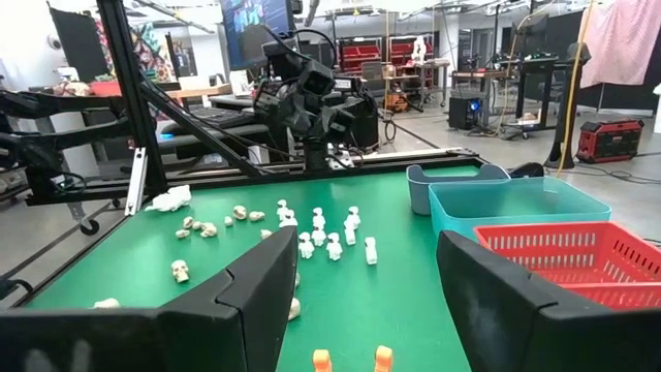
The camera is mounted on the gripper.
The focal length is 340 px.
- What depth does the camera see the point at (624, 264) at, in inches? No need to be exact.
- ~13 in
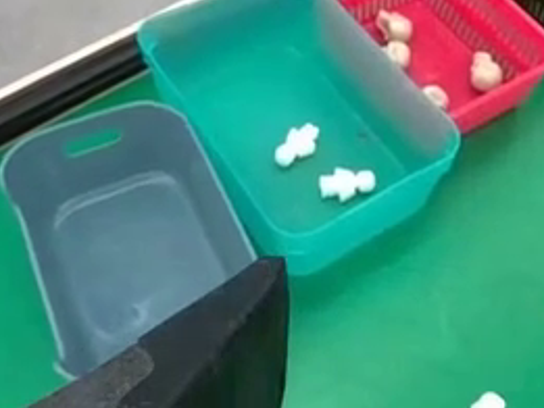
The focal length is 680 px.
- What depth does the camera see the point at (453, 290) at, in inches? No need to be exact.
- ~16 in
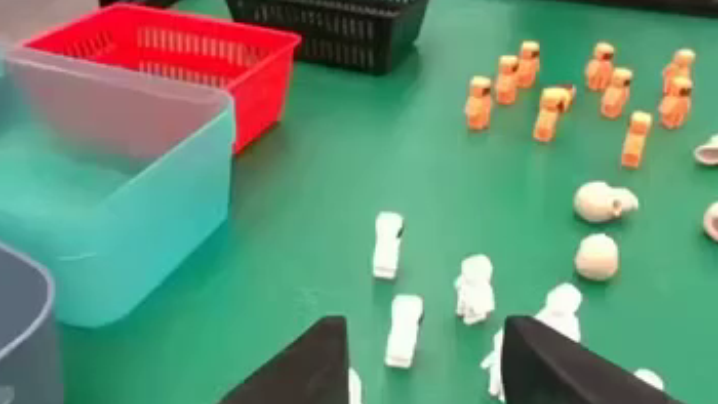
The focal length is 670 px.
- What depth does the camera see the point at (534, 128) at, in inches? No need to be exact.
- ~18 in
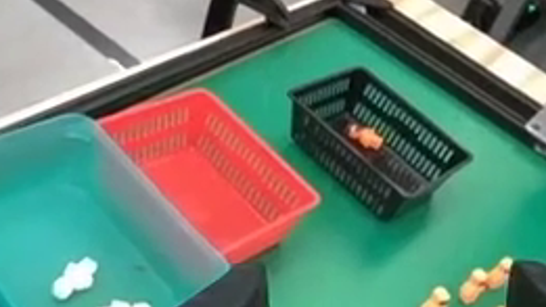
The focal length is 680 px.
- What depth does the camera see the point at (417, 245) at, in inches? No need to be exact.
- ~24 in
